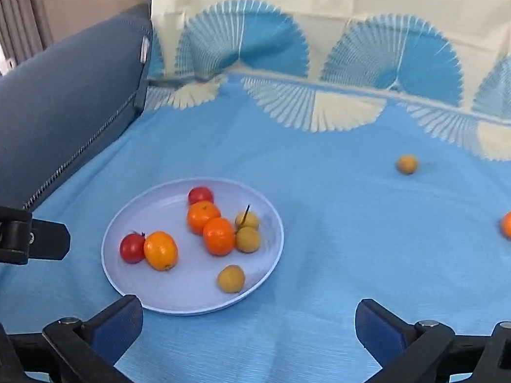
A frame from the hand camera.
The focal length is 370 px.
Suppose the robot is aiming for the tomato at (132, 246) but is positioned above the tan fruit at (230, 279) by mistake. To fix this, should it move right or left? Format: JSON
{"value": "left"}
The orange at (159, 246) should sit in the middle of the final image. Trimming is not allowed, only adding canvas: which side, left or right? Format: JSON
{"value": "left"}
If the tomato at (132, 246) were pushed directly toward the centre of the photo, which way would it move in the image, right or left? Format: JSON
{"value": "right"}
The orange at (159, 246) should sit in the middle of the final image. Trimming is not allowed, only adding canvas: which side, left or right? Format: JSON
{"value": "left"}
